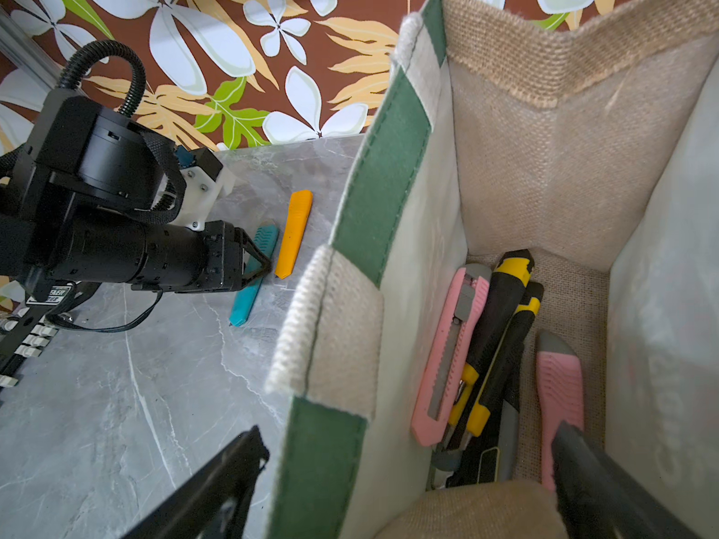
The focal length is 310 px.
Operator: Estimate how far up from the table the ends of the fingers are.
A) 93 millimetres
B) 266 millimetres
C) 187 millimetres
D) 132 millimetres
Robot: C) 187 millimetres
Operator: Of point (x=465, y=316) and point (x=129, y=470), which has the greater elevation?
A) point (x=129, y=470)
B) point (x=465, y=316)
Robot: B) point (x=465, y=316)
